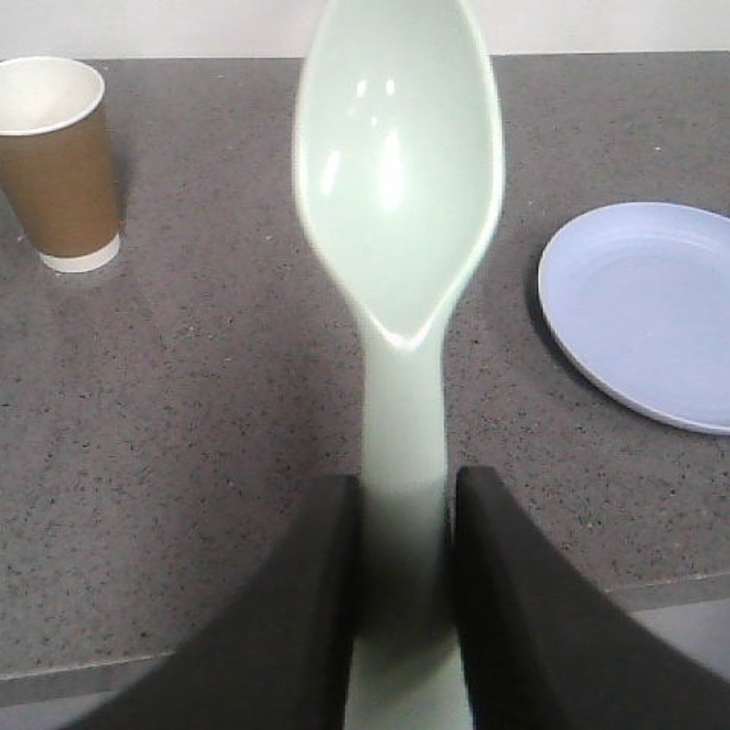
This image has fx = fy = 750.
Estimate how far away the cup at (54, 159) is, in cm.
48.7
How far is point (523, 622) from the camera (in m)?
0.076
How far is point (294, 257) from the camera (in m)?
0.597
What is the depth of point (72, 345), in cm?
52.1
